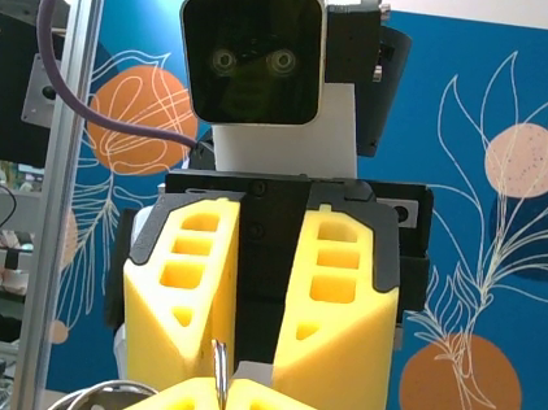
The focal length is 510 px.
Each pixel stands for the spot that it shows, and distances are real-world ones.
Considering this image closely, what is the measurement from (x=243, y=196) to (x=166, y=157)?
1.889ft

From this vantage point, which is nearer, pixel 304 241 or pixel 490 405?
pixel 304 241

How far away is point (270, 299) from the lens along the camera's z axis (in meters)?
0.180

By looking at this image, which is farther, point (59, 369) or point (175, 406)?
point (59, 369)

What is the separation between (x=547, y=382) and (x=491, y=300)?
0.132m

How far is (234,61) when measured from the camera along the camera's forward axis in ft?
0.515

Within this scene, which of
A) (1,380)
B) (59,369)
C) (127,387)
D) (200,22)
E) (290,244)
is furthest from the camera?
(1,380)

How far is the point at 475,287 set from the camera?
0.722 m

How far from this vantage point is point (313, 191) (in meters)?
0.165

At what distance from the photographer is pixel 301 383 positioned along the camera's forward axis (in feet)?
0.330

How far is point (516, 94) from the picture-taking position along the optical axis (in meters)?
0.728

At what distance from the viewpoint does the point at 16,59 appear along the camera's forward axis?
0.793 metres

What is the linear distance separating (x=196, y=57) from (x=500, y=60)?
2.216 ft

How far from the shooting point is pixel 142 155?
2.372 feet

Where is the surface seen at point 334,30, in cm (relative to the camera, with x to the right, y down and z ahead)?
(1.7, -5.0, 15.1)

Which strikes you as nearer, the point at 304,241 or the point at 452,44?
the point at 304,241

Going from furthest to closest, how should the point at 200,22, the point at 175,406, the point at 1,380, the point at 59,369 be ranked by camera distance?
the point at 1,380 > the point at 59,369 > the point at 200,22 > the point at 175,406

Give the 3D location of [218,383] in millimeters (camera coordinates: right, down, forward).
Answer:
(-9, 30, 86)

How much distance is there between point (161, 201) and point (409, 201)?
85mm

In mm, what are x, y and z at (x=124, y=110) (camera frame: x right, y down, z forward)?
(-217, -136, 724)

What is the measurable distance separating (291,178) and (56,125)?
0.613 m

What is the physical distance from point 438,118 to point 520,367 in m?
0.356

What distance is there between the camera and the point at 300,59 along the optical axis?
155 millimetres
